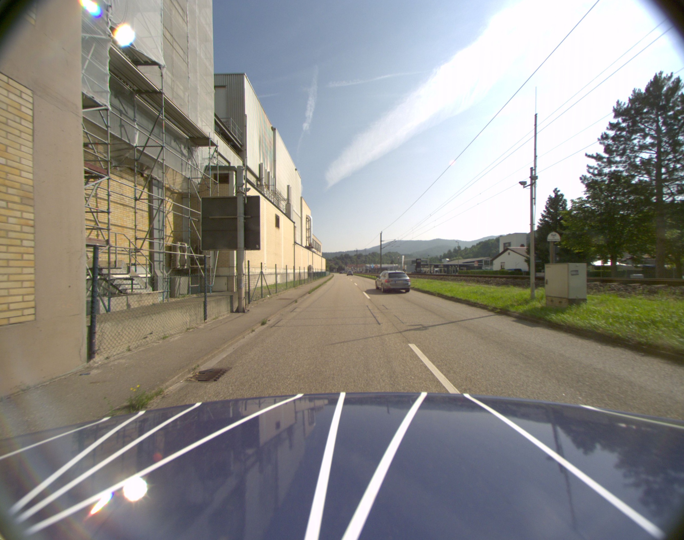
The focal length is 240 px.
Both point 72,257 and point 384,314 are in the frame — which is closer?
point 72,257

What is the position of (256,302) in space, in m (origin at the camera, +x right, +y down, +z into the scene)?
(-4.08, 1.41, 11.28)

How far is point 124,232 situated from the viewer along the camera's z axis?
977cm

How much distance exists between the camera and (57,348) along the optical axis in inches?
131

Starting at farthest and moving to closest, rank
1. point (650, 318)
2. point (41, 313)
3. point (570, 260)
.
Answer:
1. point (570, 260)
2. point (650, 318)
3. point (41, 313)

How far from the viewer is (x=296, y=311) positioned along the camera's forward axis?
10.2 metres

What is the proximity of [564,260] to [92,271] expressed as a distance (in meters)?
46.2

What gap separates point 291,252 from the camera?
27.2 metres

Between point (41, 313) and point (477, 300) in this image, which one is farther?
point (477, 300)

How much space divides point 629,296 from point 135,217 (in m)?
18.3

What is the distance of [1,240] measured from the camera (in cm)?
280

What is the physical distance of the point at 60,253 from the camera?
3.37m

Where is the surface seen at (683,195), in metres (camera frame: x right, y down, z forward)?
(24.37, -5.50, 17.22)

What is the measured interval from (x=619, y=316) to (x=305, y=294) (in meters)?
14.1

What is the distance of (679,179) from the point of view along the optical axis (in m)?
16.3

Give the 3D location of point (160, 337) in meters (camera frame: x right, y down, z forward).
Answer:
(-3.98, 1.41, 5.23)

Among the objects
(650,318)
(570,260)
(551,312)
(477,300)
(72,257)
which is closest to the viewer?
(72,257)

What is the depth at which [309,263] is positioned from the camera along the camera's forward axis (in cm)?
4016

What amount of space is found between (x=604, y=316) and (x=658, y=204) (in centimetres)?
2400

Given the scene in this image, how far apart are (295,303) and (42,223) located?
9.25 m

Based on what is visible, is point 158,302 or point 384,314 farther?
point 158,302

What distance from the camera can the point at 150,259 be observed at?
10926 millimetres

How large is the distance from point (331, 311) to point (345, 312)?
0.73 m
